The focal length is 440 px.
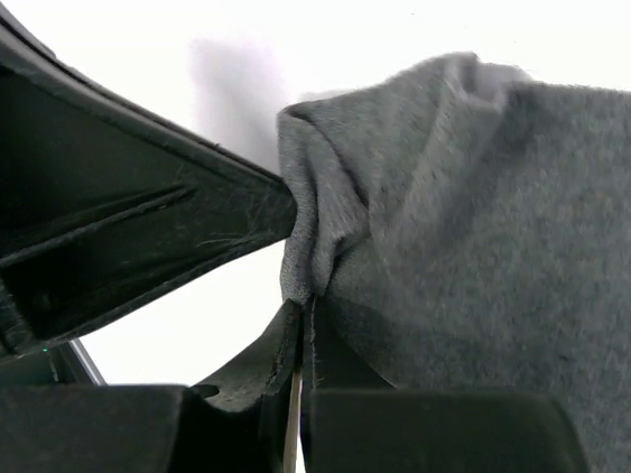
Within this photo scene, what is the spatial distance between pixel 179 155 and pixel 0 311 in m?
0.05

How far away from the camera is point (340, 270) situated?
137 millimetres

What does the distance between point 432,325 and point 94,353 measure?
13.62 inches

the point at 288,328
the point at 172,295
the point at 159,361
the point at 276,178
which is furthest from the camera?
the point at 159,361

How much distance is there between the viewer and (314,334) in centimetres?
10.7

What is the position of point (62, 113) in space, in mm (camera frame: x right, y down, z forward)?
(-56, -27, 98)

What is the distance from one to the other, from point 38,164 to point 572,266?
11.8cm

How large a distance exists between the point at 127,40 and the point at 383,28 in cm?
15.8

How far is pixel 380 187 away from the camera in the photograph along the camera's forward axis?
0.12m

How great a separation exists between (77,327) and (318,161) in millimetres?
78

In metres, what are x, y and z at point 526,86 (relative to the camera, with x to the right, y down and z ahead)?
(0.044, -0.031, 0.093)

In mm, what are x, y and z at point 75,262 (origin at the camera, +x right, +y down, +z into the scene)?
(-59, 7, 109)

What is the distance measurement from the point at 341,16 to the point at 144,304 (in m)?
0.10

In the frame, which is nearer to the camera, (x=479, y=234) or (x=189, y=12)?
(x=479, y=234)

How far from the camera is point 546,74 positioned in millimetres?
90

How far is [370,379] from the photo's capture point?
80 millimetres

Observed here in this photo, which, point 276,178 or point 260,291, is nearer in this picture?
point 276,178

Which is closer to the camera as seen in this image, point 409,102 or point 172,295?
point 409,102

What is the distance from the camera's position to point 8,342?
9.9 cm

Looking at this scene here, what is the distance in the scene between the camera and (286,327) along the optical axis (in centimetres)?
11.2

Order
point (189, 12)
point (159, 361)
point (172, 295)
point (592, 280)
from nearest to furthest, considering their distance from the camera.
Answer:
point (592, 280), point (189, 12), point (172, 295), point (159, 361)

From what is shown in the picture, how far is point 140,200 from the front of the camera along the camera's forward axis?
113 millimetres

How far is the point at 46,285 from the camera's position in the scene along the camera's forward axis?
4.22 inches
